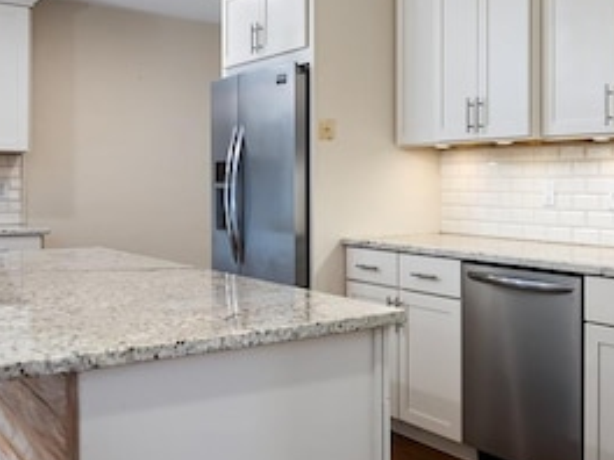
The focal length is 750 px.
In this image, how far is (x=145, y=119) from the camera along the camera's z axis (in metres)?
5.62

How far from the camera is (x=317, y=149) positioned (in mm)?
3584

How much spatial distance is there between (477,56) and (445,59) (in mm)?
220

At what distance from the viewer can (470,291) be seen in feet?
9.84

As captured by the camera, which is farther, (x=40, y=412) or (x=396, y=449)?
(x=396, y=449)

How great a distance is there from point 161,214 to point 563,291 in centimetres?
371

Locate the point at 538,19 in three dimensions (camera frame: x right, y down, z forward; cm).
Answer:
(98, -89, 301)

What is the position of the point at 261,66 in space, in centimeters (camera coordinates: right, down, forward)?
(-23, -88, 398)

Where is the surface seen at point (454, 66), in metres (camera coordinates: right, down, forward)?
(0.70, -0.77, 3.40)

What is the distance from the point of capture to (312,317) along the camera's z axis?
1.56 meters

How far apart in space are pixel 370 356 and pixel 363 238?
2084 millimetres

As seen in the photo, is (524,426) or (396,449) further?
(396,449)

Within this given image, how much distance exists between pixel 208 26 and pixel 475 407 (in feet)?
12.8

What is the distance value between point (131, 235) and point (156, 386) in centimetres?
438

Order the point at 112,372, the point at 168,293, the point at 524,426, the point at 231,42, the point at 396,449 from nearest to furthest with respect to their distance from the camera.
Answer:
the point at 112,372 → the point at 168,293 → the point at 524,426 → the point at 396,449 → the point at 231,42

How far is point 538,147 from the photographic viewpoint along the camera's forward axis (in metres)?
3.40

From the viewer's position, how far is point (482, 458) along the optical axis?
3.13 metres

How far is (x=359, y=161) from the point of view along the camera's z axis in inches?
146

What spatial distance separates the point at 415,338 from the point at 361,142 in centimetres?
102

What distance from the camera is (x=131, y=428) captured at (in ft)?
4.45

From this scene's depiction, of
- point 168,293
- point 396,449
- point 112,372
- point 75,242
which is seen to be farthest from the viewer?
point 75,242

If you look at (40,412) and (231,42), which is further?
(231,42)

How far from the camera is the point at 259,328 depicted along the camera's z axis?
1.45 meters
